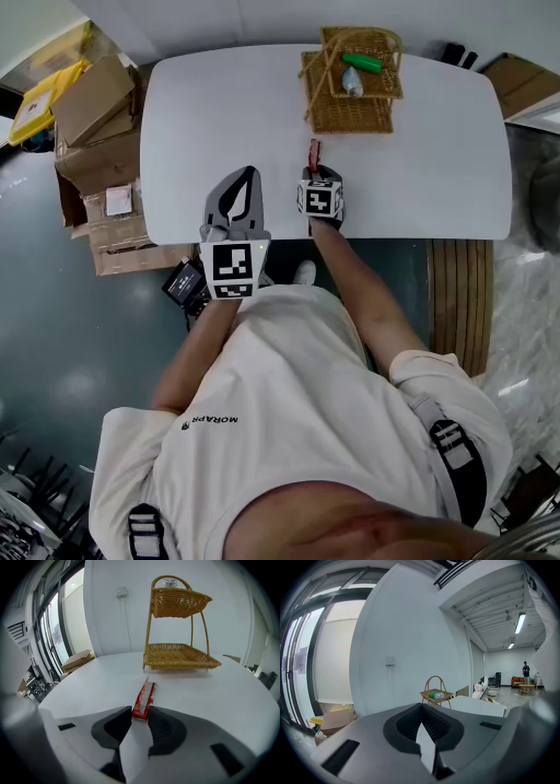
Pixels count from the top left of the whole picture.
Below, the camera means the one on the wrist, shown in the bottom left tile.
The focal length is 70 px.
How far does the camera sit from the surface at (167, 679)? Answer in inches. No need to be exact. 7
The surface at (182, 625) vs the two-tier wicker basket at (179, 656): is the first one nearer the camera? Nope
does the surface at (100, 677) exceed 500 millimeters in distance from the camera Nope
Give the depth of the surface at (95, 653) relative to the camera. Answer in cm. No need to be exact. 57
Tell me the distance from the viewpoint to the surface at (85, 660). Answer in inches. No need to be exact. 18
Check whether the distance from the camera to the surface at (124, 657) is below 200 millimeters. Nope
